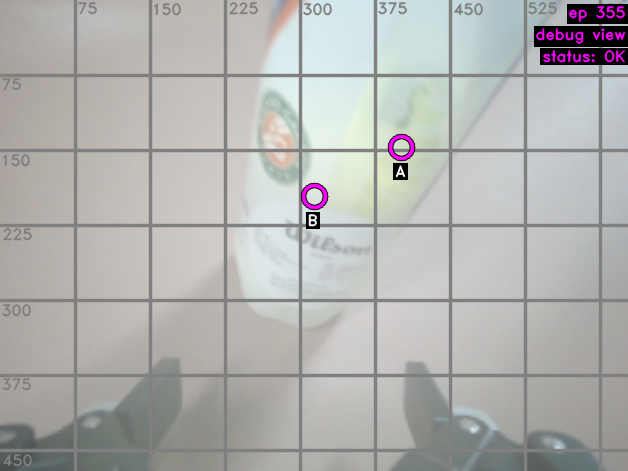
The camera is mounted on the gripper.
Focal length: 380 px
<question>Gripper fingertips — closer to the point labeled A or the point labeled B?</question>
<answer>the point labeled B</answer>
